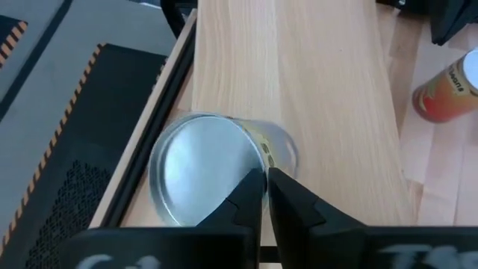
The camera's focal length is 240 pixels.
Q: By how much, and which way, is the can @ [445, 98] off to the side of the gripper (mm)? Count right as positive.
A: 252
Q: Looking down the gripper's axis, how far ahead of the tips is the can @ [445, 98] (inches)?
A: 8.3
